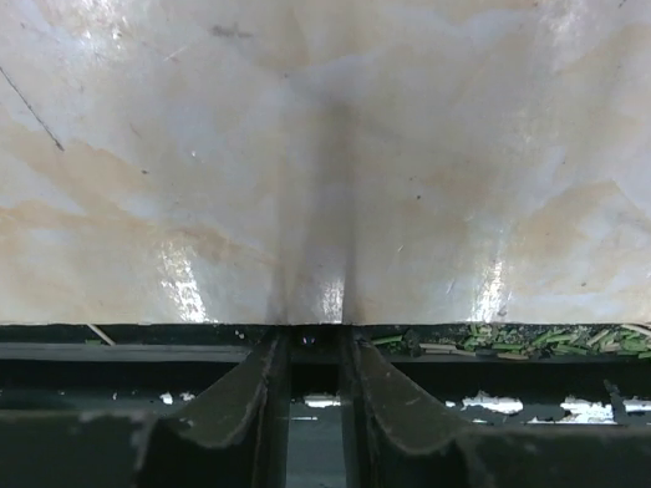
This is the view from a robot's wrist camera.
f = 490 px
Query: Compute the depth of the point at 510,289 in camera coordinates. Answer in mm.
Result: Somewhere near 114 mm.
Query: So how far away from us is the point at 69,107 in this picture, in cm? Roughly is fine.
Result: Depth: 9 cm.
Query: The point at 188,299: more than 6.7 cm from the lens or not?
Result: yes
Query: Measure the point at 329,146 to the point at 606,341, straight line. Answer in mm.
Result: Approximately 111 mm.
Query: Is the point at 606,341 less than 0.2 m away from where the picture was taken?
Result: yes
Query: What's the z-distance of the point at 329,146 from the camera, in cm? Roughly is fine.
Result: Its depth is about 9 cm.
